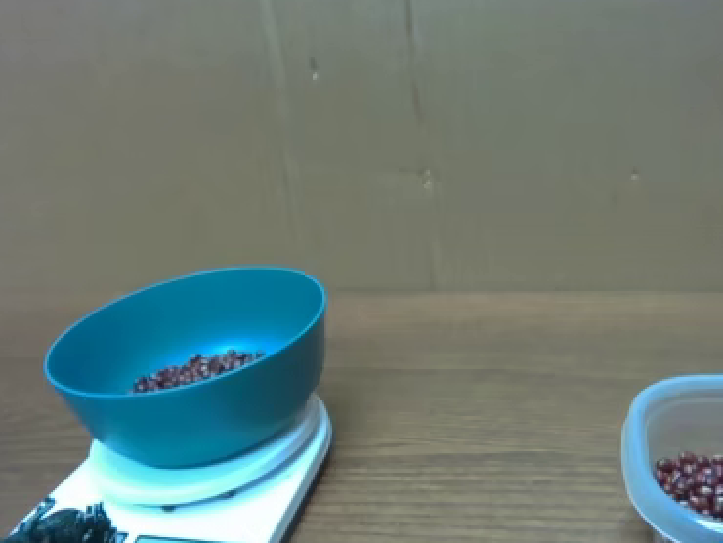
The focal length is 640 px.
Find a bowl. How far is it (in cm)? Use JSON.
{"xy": [206, 313], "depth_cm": 46.2}
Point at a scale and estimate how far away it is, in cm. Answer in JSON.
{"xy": [202, 518], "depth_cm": 34.4}
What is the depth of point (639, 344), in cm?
51.0
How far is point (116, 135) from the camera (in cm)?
67.3
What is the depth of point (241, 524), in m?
0.337
